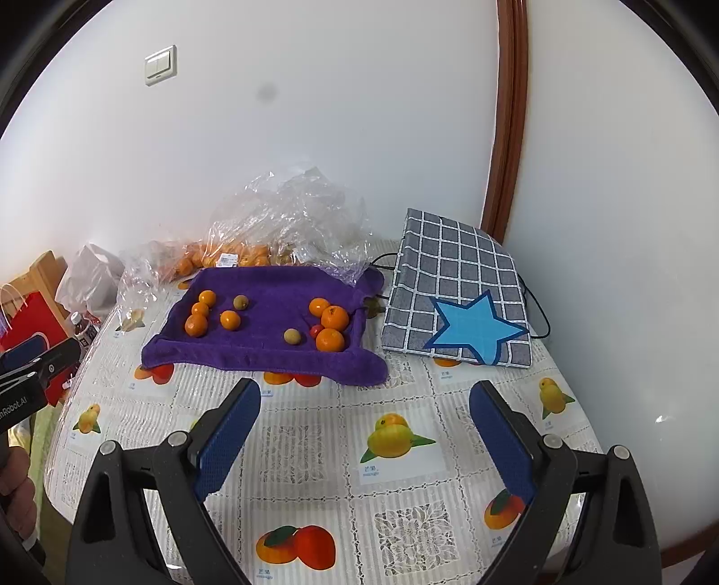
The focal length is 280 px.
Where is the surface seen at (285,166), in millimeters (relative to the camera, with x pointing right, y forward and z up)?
(-179, 545, 313)

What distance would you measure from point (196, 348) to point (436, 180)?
0.62 m

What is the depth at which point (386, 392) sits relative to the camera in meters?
0.35

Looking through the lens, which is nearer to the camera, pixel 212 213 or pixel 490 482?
pixel 490 482

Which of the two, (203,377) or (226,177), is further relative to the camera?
(226,177)

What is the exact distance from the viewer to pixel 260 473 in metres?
0.26

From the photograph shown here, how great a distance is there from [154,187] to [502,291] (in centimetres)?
82.7

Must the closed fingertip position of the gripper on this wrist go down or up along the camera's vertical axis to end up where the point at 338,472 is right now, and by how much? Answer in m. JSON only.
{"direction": "down", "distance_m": 0.145}

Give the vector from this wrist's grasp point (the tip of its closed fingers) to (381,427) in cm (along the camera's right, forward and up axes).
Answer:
(1.8, 18.2, -11.0)

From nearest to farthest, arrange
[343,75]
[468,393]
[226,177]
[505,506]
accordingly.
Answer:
1. [505,506]
2. [468,393]
3. [343,75]
4. [226,177]

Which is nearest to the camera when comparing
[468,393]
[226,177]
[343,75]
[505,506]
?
[505,506]

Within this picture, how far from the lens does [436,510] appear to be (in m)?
0.23

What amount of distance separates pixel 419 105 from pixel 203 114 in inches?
18.95

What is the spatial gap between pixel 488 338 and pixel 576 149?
39.9 cm

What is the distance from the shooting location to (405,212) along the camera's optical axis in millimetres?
653

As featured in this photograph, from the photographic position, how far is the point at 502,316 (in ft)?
1.37

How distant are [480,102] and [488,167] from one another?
0.17m

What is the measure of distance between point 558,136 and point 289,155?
0.57 m

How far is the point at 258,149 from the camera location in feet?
1.67

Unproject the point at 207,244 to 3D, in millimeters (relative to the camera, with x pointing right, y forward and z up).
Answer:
(-363, 554, 144)

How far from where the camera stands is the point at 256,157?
1.706ft

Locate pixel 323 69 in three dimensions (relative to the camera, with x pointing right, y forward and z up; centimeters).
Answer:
(-8.7, 41.3, 49.0)

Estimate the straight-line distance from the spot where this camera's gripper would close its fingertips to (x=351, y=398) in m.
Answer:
0.23

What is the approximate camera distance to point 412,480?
0.26 metres

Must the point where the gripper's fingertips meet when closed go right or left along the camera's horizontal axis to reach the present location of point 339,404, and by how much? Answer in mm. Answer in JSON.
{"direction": "left", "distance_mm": 34}

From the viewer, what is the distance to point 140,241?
0.58 meters

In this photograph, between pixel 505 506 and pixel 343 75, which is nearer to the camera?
pixel 505 506
